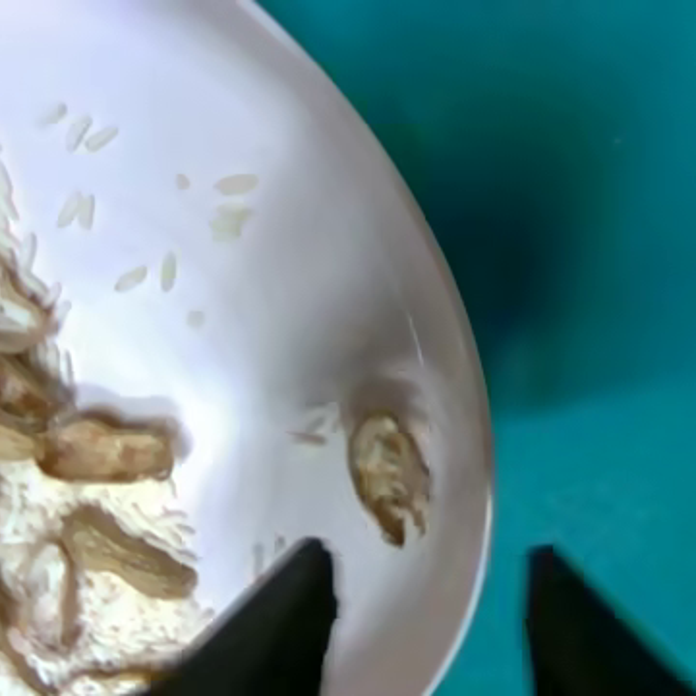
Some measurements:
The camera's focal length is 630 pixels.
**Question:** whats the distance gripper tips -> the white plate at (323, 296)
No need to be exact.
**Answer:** Straight-line range from the fingertips to the white plate: 5 cm.

